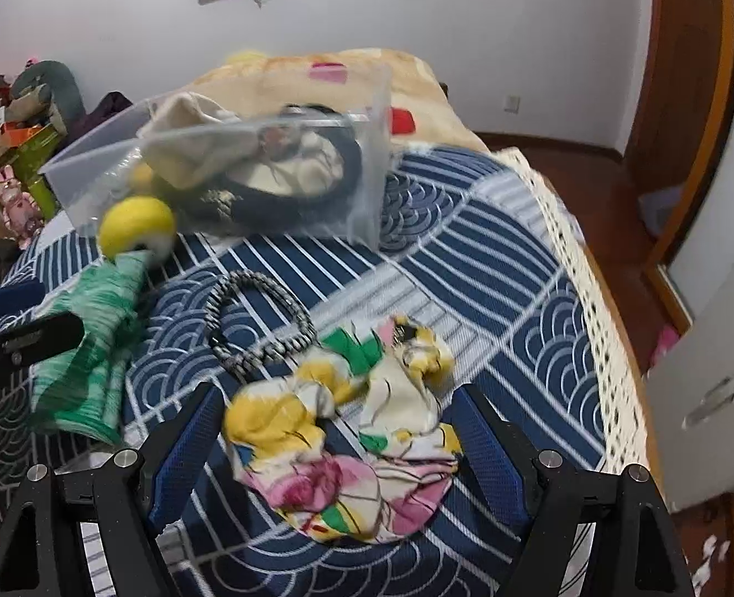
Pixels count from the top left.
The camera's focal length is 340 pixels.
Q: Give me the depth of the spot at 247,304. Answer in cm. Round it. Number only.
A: 16
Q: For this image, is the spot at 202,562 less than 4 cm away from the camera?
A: no
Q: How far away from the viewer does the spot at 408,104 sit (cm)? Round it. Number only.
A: 58
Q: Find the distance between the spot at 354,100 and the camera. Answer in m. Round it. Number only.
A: 0.26
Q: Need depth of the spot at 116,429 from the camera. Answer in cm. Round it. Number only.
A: 11
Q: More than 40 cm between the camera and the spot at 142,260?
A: no
